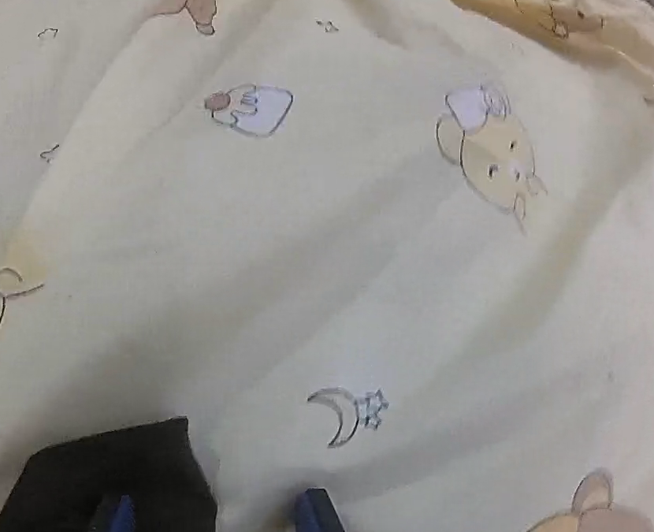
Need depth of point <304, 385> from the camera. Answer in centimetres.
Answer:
11
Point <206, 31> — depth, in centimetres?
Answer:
17
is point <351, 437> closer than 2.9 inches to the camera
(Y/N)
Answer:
N
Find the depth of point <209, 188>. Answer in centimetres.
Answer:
13
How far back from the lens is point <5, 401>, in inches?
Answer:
4
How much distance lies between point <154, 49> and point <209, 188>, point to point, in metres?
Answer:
0.07
